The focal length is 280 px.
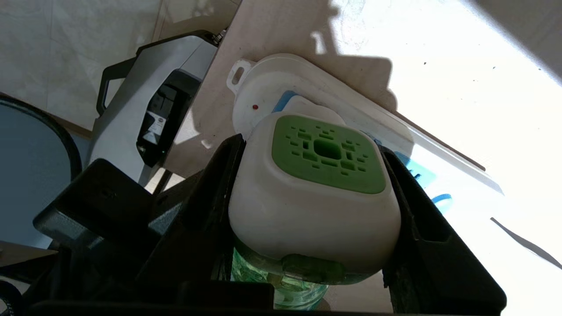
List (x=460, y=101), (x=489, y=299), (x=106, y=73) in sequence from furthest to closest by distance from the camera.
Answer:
(x=106, y=73) → (x=460, y=101) → (x=489, y=299)

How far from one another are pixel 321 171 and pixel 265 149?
0.02 meters

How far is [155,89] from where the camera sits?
726 millimetres

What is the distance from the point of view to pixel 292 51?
0.16m

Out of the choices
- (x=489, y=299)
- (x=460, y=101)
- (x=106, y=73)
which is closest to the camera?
(x=489, y=299)

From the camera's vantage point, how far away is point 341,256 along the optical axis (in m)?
0.08

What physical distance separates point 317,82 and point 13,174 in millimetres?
1283

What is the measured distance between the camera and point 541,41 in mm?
146

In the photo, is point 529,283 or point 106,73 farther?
point 106,73

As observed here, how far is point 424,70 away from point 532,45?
2.10 inches

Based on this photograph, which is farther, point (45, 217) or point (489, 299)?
point (45, 217)

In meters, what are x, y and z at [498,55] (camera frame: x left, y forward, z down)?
(-0.116, 0.151, -0.056)

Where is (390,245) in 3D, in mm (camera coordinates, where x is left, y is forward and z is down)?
(-30, 78, 24)

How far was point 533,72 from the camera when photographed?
0.506ft

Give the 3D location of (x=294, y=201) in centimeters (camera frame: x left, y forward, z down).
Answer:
(-0.3, 7.4, 1.1)

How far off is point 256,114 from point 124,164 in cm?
86.5

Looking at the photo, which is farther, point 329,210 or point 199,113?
point 199,113

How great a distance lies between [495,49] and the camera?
0.15 m

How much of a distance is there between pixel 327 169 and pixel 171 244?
46mm

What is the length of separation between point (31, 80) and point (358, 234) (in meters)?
1.40

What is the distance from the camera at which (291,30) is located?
15.1cm

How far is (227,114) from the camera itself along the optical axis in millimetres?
180

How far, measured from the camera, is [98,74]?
39.51 inches
